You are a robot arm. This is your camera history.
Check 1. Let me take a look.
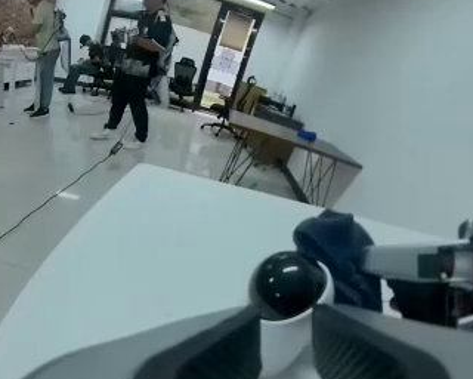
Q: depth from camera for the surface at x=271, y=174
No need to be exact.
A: 2.9 m
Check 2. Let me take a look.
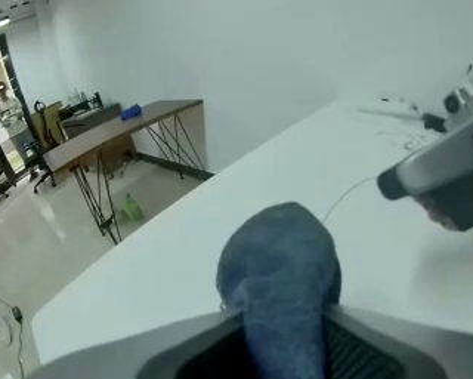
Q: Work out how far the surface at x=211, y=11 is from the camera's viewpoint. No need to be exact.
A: 1.1 m
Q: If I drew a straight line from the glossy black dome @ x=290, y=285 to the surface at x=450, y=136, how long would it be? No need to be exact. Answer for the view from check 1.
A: 1.3 m
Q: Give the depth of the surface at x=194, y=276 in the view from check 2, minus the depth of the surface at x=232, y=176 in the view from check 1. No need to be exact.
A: -2.2 m
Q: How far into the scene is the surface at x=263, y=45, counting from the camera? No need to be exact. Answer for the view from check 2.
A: 1.0 m
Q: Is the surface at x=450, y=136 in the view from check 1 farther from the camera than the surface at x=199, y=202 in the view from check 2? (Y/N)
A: Y
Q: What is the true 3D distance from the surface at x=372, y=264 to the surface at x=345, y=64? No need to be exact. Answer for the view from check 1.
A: 2.5 m
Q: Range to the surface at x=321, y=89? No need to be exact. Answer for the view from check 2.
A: 0.9 m
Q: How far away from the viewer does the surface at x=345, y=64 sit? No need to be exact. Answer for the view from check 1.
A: 2.0 m
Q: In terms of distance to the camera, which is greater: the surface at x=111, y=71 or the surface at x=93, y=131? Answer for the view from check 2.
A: the surface at x=111, y=71
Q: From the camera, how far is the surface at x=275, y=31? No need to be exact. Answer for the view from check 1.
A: 4.1 m
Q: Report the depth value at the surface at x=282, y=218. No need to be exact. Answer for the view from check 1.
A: 0.4 m
